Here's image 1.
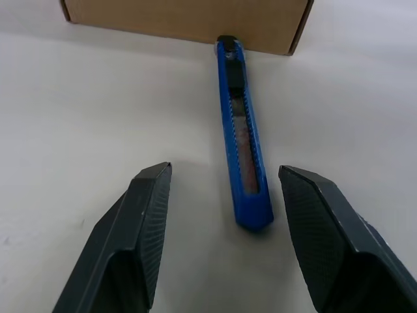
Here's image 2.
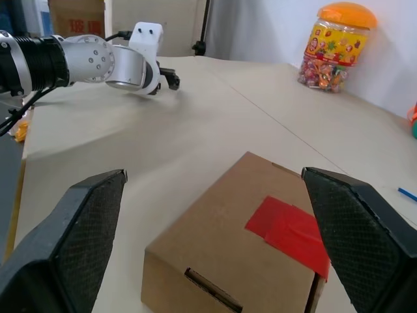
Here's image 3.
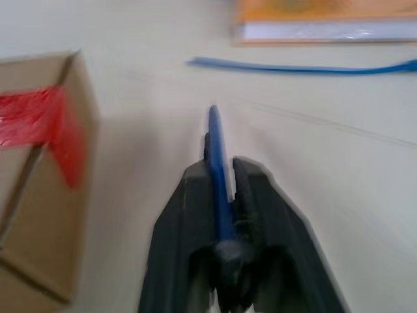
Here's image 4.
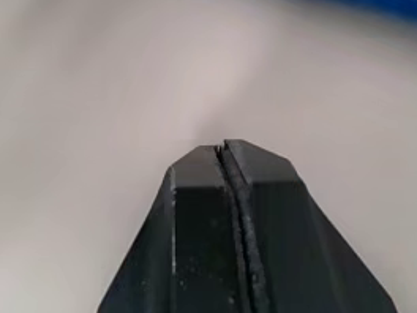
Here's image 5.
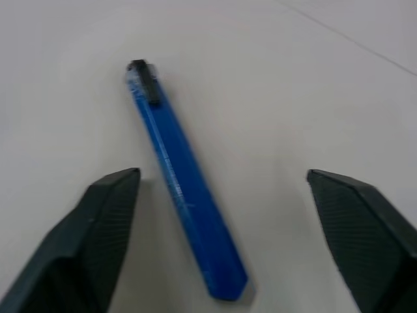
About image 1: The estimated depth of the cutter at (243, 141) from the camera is 11.8 centimeters.
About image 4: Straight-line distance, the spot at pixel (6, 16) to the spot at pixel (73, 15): 1.7 centimeters.
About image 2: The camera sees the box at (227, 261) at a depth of 16.4 centimeters.
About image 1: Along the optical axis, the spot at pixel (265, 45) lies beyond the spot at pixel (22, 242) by 7.0 centimeters.
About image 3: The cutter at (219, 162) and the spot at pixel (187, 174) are 1.4 centimeters apart.
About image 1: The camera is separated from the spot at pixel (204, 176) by 11.0 centimeters.
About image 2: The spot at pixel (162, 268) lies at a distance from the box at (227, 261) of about 4.2 centimeters.
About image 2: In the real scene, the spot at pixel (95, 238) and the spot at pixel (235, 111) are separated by 47.5 centimeters, point to point.
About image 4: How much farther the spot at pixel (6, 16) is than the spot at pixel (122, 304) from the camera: 6.3 centimeters.
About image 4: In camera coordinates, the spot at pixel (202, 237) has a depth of 6.9 centimeters.
